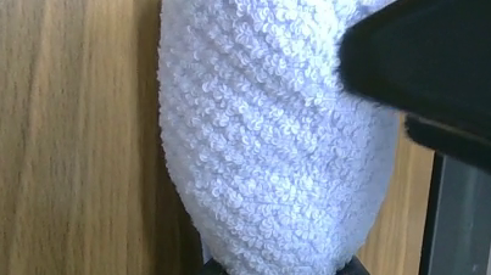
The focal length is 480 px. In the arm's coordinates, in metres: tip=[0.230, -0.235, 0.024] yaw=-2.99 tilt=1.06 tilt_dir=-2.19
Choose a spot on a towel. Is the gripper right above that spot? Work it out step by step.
Towel: at (282, 158)
Spot straight below the gripper: (245, 242)
Offset right in the picture ≈ -0.029 m (as if seen from straight overhead; perspective puts the point's pixel right of the landing spot)
Offset up in the picture ≈ 0.035 m
Picture right, in the arm's axes = (cos(yaw), sin(yaw)) = (cos(-2.99), sin(-2.99)) = (-0.989, -0.151)
Picture up, in the arm's axes = (-sin(yaw), cos(yaw)) = (0.151, -0.989)
Move = offset right × picture right + offset up × picture up = -0.029 × (-0.989, -0.151) + 0.035 × (0.151, -0.989) = (0.034, -0.030) m
Target = tip + move = (0.230, -0.235) + (0.034, -0.030) = (0.264, -0.265) m
Distance to move = √(0.034² + (-0.030)²) = 0.045 m
Lined up (within 0.02 m)? 0.045 ≥ 0.02, so no
